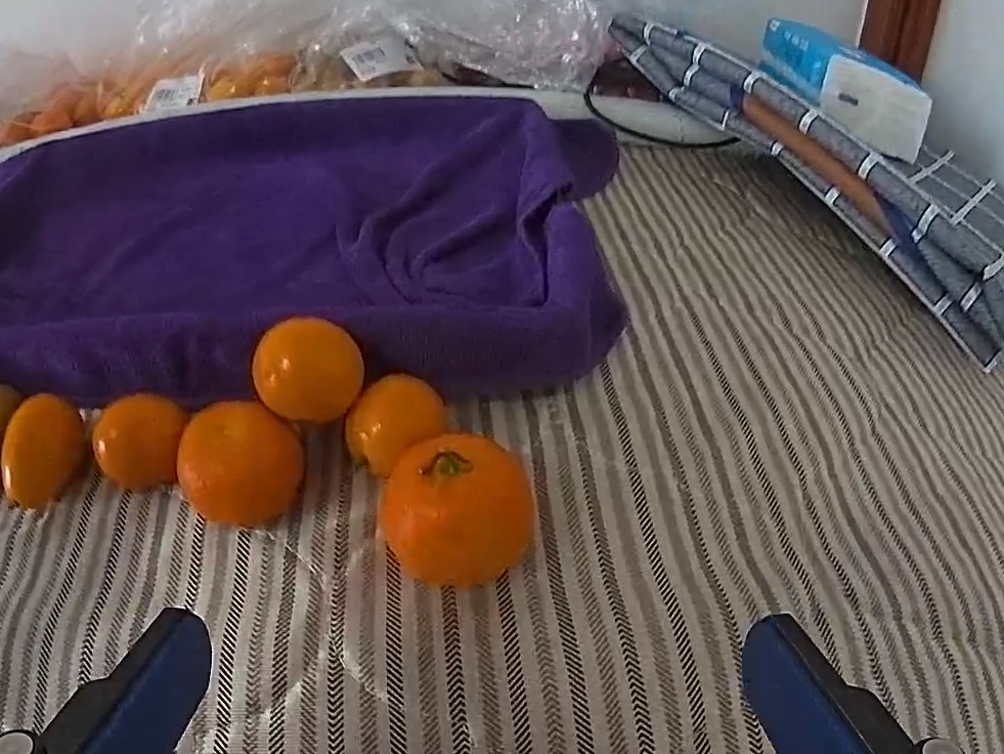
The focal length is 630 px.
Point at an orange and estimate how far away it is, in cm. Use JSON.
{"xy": [454, 507], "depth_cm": 16.1}
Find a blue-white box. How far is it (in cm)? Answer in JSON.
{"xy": [881, 105], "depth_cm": 31.3}
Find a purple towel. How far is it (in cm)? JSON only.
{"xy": [136, 257], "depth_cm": 27.8}
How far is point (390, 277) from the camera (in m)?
0.258
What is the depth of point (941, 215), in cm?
24.0
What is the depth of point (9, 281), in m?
0.269
